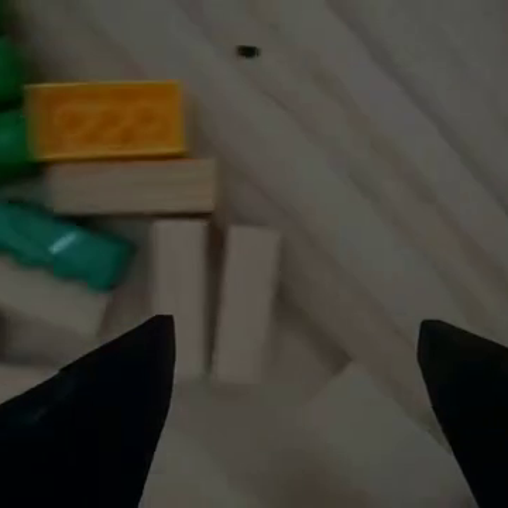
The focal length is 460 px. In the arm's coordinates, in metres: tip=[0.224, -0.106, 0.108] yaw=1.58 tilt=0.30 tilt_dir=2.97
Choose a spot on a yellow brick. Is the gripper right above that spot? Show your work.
Yellow brick: at (106, 119)
Spot straight below the gripper: (266, 279)
Gap right in the picture ≈ -0.068 m
Gap up in the picture ≈ 0.071 m
Picture right, in the arm's axes = (cos(yaw), sin(yaw)) = (cos(1.58), sin(1.58)) = (-0.009, 1.000)
Picture up, in the arm's axes = (-sin(yaw), cos(yaw)) = (-1.000, -0.009)
Move = gap right × picture right + gap up × picture up = -0.068 × (-0.009, 1.000) + 0.071 × (-1.000, -0.009) = (-0.070, -0.069) m
Goal = tip + move = (0.224, -0.106) + (-0.070, -0.069) = (0.154, -0.175) m
Length of the move = √((-0.070)² + (-0.069)²) = 0.098 m
Lined up (within 0.02 m)? 0.098 ≥ 0.02, so no
